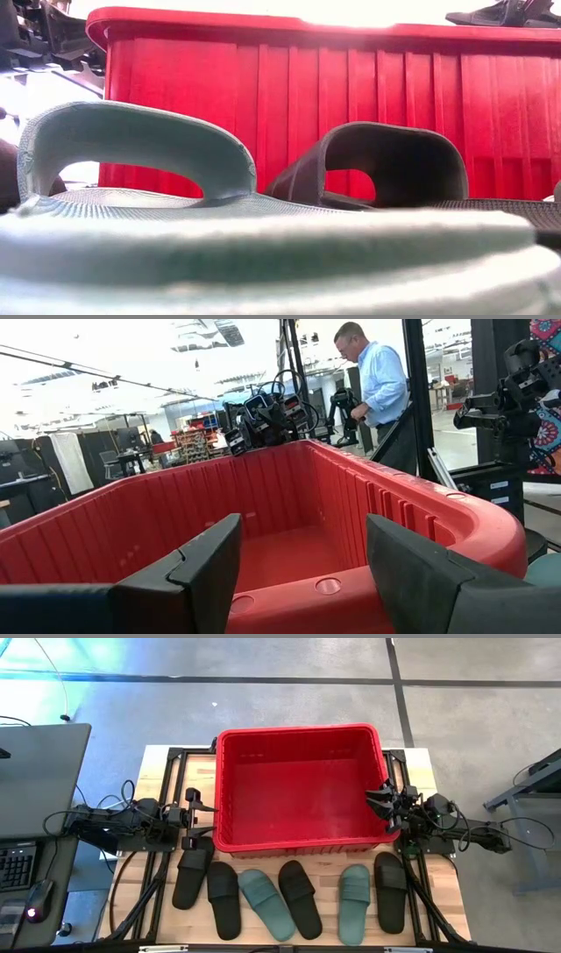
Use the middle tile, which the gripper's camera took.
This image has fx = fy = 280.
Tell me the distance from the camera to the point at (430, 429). 72.9 centimetres
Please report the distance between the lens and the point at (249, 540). 64.5 centimetres
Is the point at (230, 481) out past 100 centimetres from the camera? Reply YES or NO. NO
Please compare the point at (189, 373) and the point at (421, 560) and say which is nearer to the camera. the point at (421, 560)
